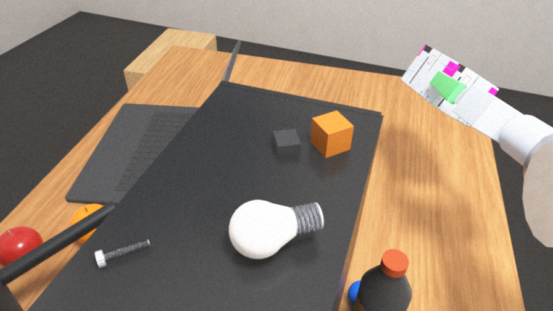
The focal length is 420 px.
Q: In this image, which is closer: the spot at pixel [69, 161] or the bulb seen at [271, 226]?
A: the bulb seen at [271, 226]
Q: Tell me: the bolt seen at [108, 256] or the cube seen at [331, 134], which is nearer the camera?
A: the bolt
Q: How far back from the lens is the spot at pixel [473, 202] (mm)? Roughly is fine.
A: roughly 820 millimeters
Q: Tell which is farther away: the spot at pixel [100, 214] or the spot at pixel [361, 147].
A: the spot at pixel [100, 214]
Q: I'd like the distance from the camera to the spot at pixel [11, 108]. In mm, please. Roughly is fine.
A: roughly 2427 millimeters
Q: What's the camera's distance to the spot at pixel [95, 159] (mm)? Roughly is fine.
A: roughly 882 millimeters
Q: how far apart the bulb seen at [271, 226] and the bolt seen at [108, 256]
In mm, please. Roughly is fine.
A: roughly 145 millimeters
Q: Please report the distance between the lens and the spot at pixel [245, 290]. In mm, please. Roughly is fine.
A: roughly 351 millimeters
